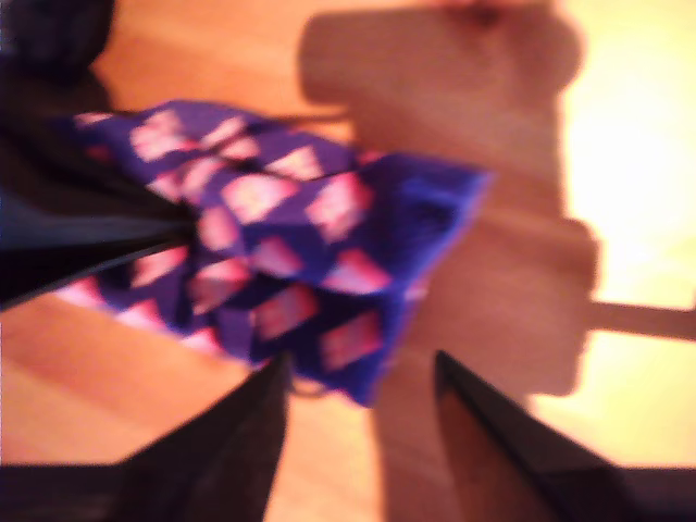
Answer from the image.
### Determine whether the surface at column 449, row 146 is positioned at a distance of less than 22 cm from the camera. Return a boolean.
True

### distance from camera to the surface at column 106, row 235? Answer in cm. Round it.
18 cm

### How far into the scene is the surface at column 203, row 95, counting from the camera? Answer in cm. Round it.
20 cm

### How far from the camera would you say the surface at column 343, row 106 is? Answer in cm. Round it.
18 cm

